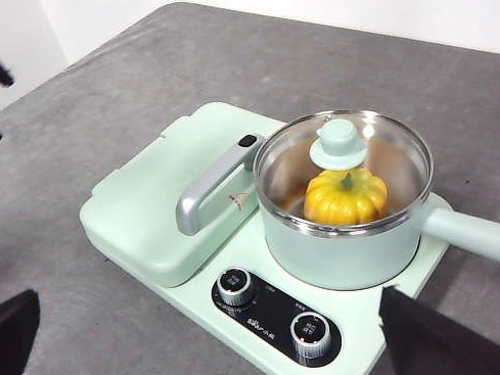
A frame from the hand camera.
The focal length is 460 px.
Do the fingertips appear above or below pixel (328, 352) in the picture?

Above

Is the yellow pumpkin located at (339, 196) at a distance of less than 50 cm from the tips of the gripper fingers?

Yep

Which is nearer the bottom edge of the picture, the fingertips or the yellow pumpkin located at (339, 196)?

The fingertips

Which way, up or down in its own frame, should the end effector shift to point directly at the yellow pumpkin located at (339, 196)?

Down

